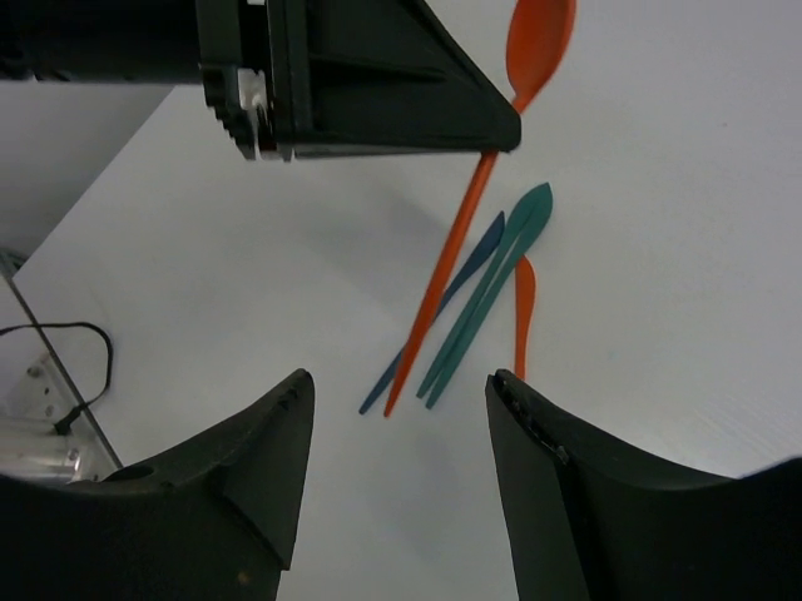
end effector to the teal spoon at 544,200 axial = 21.9cm.
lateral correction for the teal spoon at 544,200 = 10.6cm right.
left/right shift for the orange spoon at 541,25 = 5.0cm right.
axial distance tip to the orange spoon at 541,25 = 10.5cm.
